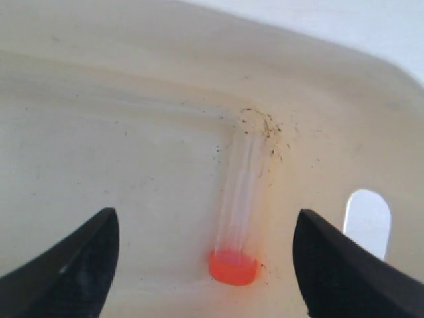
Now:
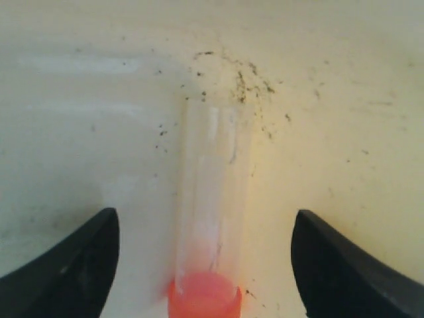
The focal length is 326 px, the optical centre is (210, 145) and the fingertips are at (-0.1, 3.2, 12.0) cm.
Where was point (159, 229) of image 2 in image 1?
[209, 209]
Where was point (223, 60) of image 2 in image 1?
[257, 113]
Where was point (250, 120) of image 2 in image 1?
[271, 149]
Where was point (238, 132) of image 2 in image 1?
[263, 156]
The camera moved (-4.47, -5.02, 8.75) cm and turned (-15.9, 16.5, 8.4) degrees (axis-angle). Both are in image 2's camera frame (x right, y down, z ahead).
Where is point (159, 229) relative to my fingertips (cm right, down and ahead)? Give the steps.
Same point in image 1: (209, 209)
Lens distortion: small
With the camera's turn undone = (209, 209) rotated by (15.9, -16.5, -8.4) degrees = (116, 125)
Shift in y = 125 − 229 = -104 px
Pixels from centre = 125 − 145 = -20 px
Depth = (focal length × move down − pixels from centre × move ahead) / shift = (326 × (-5.02) − (-20) × 8.75) / (-104) = (-1636.52 − (-175)) / (-104) = -1461.52 / (-104) = 14.1 cm
Right of the camera = (x − centre x) × depth / focal length = (159 − 210) × 14.1 / 326 = -2.2 cm
Down from the camera = (y − centre y) × depth / focal length = (229 − 145) × 14.1 / 326 = 3.6 cm
From the fingertips = (right, down, depth) − fingertips = (-2.2, 3.6, 14.1) − (-0.1, 3.2, 12.0) = (-2.1, 0.4, 2.1) cm
Between the fingers? no
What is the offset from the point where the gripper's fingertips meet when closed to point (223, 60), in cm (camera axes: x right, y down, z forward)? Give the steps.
Same point in image 1: (257, 113)
Lens distortion: small
With the camera's turn undone = (257, 113) rotated by (15.9, -16.5, -8.4) degrees = (149, 16)
Shift in x = 149 − 223 = -74 px
Pixels from centre = 149 − 210 = -61 px
Depth = (focal length × move right − pixels from centre × move ahead) / shift = (326 × (-4.47) − (-61) × 8.75) / (-74) = (-1457.22 − (-533.75)) / (-74) = -923.47 / (-74) = 12.5 cm
Right of the camera = (x − centre x) × depth / focal length = (223 − 210) × 12.5 / 326 = 0.5 cm
Down from the camera = (y − centre y) × depth / focal length = (60 − 145) × 12.5 / 326 = -3.3 cm
From the fingertips = (right, down, depth) − fingertips = (0.5, -3.3, 12.5) − (-0.1, 3.2, 12.0) = (0.6, -6.5, 0.5) cm
Between the fingers? no
